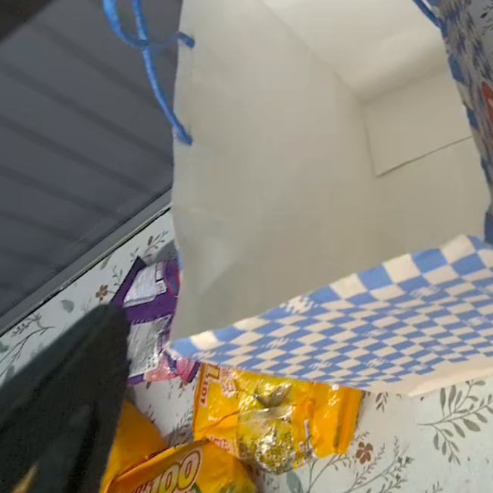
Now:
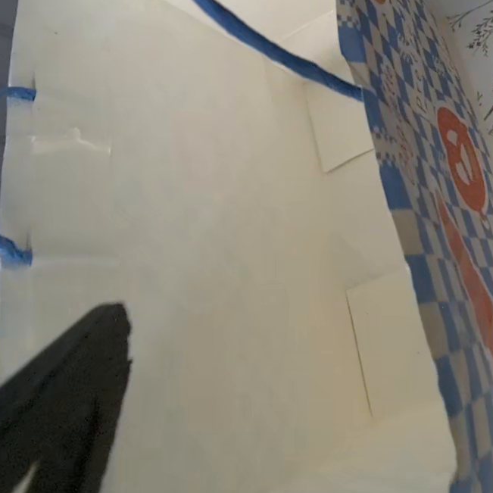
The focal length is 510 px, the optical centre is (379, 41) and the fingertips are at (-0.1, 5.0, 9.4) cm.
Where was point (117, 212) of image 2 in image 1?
[238, 136]
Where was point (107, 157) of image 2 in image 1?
[234, 100]
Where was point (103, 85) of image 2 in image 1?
[231, 52]
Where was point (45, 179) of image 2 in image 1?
[198, 98]
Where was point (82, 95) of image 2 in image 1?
[219, 55]
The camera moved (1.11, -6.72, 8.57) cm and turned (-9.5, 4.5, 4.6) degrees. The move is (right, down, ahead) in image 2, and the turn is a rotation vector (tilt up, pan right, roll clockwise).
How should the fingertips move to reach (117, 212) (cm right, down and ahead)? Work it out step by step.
Same point in image 1: (238, 136)
Lens distortion: small
Corrected for the turn = (238, 136) rotated by (9.5, -4.5, -4.6) degrees = (202, 64)
Parallax in y = 64 - 212 = -148 px
Pixels from centre = 64 - 41 = 23 px
Depth = (focal length × move down - pixels from centre × move ahead) / parallax = (510 × (-6.72) - 23 × 8.57) / (-148) = (-3427.2 - 197.11) / (-148) = -3624.31 / (-148) = 24.5 cm
Right of the camera ≈ -12.6 cm
Down from the camera ≈ 7.7 cm
Offset = (right, down, depth) - fingertips = (-12.6, 7.7, 24.5) - (-0.1, 5.0, 9.4) = (-12.5, 2.7, 15.1) cm
Is that point where the fingertips would close? no
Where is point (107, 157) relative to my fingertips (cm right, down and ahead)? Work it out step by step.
Same point in image 1: (234, 100)
Lens distortion: small
Corrected for the turn = (234, 100) rotated by (9.5, -4.5, -4.6) degrees = (193, 29)
Parallax in y = 29 - 157 = -128 px
Pixels from centre = 29 - 41 = -12 px
Depth = (focal length × move down - pixels from centre × move ahead) / parallax = (510 × (-6.72) - (-12) × 8.57) / (-128) = (-3427.2 - (-102.84)) / (-128) = -3324.36 / (-128) = 26.0 cm
Right of the camera ≈ -13.8 cm
Down from the camera ≈ 5.5 cm
Offset = (right, down, depth) - fingertips = (-13.8, 5.5, 26.0) - (-0.1, 5.0, 9.4) = (-13.7, 0.5, 16.6) cm
Is that point where the fingertips would close? no
